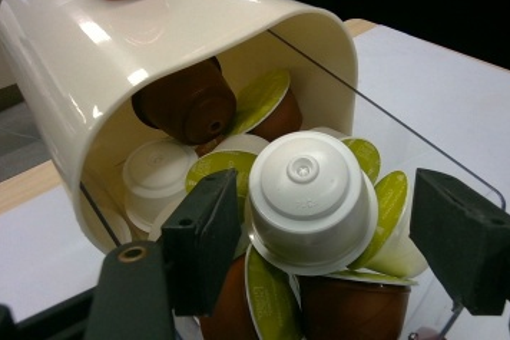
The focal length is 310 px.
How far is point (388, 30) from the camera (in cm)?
54.5
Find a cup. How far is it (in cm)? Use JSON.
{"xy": [310, 221], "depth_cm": 8.1}
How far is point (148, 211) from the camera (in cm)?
15.3
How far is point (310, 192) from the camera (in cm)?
8.2
